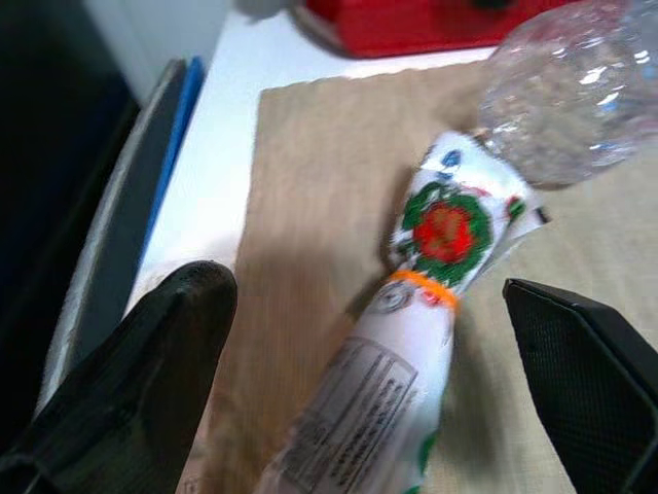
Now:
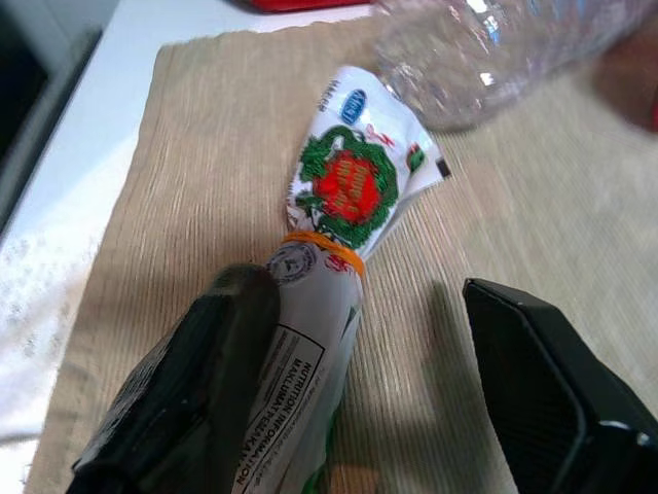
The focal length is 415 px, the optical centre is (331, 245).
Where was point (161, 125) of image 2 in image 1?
[271, 168]
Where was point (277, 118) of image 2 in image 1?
[379, 167]
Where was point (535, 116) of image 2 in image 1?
[635, 173]
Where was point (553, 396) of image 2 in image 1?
on the gripper
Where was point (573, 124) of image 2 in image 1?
out of view
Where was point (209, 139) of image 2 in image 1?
[317, 185]
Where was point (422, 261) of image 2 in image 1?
hidden
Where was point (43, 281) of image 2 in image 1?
hidden
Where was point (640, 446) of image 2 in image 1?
on the gripper
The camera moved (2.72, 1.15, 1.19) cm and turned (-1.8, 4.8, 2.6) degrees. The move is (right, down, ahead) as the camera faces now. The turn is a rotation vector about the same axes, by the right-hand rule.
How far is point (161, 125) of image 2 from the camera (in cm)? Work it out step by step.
Match in image 1: (271, 168)
Lens distortion: small
With the camera's turn undone = (271, 168) rotated by (1.8, -4.8, -2.6) degrees = (231, 157)
Disparity in x = 231 − 161 = 70 px
Pixels from centre = 231 − 331 = -100 px
Depth = (focal length × move right − pixels from centre × move ahead) ÷ disparity = (415 × 2.72 − (-100) × 1.19) ÷ 70 = (1128.8 − (-119)) ÷ 70 = 1247.8 ÷ 70 = 17.8 cm
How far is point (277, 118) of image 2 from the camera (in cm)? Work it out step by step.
Match in image 1: (379, 167)
Lens distortion: small
With the camera's turn undone = (379, 167) rotated by (1.8, -4.8, -2.6) degrees = (340, 153)
Disparity in x = 340 − 277 = 63 px
Pixels from centre = 340 − 331 = 9 px
Depth = (focal length × move right − pixels from centre × move ahead) ÷ disparity = (415 × 2.72 − 9 × 1.19) ÷ 63 = (1128.8 − 10.71) ÷ 63 = 1118.09 ÷ 63 = 17.7 cm
